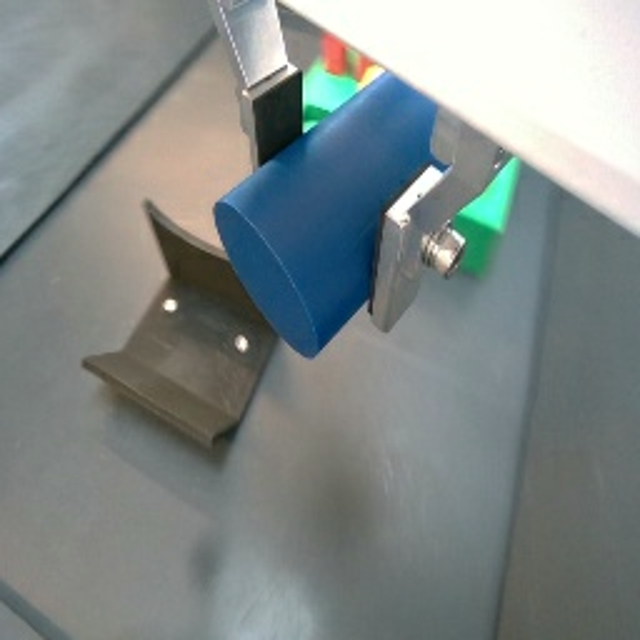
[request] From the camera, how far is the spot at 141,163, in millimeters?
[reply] Approximately 459 millimeters.
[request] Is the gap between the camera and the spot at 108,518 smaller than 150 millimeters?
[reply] no
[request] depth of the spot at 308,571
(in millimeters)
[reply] About 265 millimeters.
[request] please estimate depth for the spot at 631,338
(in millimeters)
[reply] Looks like 274 millimeters.
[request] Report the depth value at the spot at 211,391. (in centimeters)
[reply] Close to 31.8 centimeters.
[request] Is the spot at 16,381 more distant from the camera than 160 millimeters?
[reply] yes
